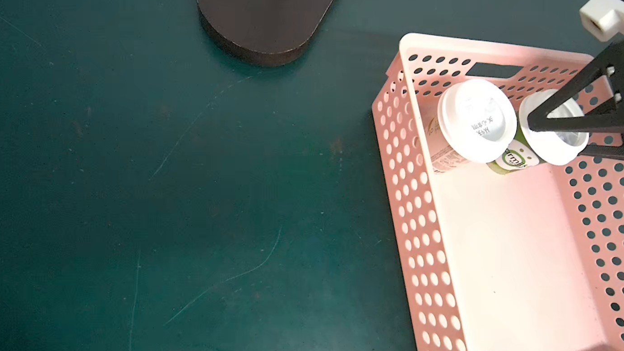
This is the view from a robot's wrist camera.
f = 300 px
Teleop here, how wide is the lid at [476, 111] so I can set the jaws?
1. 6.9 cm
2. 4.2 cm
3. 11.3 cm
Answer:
1
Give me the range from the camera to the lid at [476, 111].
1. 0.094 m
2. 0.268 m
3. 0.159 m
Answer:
2
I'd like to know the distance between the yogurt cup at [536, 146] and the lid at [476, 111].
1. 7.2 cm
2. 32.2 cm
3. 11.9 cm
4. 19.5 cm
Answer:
1
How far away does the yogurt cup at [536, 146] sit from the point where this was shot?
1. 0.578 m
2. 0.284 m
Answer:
2
